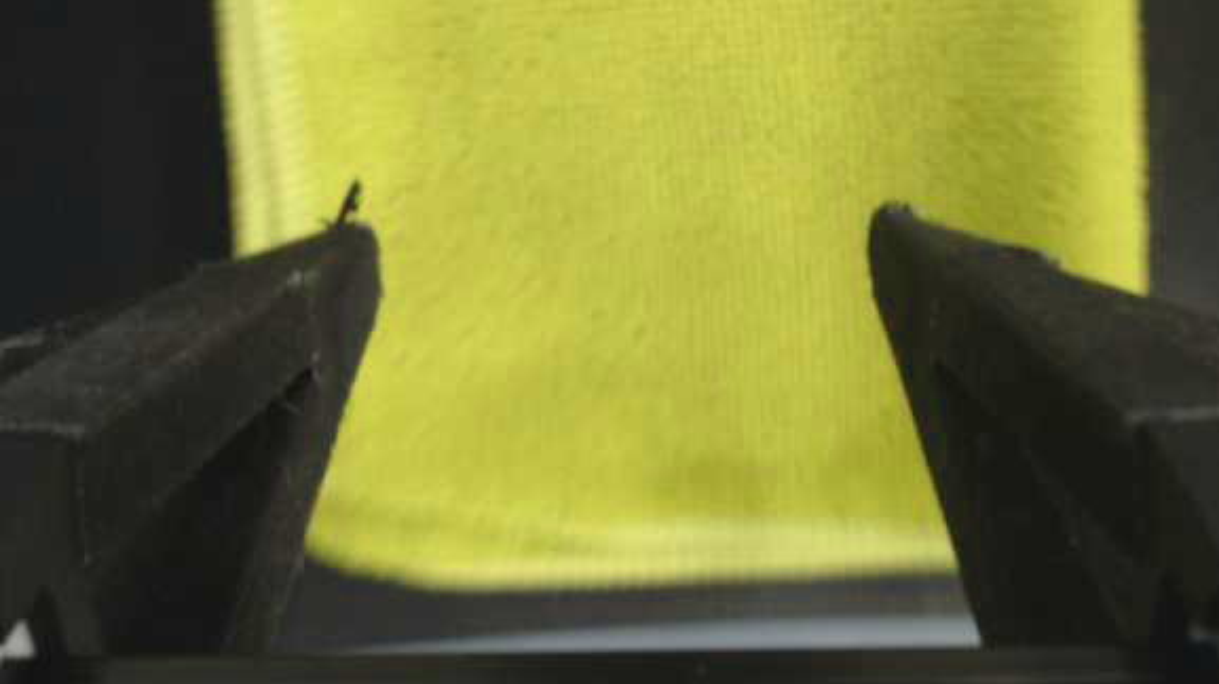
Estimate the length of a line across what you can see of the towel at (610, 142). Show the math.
Physical size ≈ 16.5 cm
Edge pixels: (231, 158), (1141, 121)
Size in pixels = √((1141 − 231)² + (158 − 121)²) = 911 px
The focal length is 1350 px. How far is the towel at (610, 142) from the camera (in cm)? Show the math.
Depth = focal length × physical size / size in pixels = 1350 × 16.5 / 911 = 24.5 cm
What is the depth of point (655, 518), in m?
0.246
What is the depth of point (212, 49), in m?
0.251
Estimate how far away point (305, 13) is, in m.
0.242
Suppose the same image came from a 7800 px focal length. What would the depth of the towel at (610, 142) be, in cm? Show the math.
Depth = focal length × physical size / size in pixels = 7800 × 16.5 / 911 = 141.3 cm
